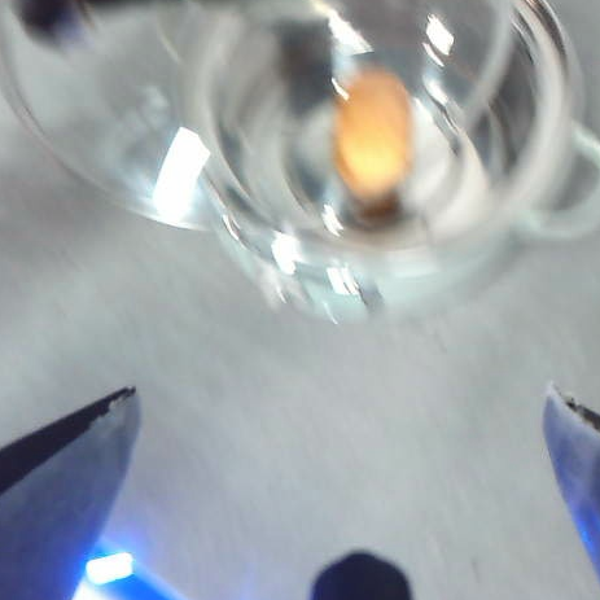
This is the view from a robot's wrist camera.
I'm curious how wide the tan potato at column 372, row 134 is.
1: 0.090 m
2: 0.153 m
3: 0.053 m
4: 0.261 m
3
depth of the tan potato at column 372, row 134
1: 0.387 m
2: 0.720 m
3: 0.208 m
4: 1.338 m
1
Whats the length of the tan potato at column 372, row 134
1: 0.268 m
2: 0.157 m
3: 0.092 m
3
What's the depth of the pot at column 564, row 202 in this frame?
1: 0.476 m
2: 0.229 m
1
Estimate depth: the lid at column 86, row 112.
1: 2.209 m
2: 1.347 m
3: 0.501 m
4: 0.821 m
3
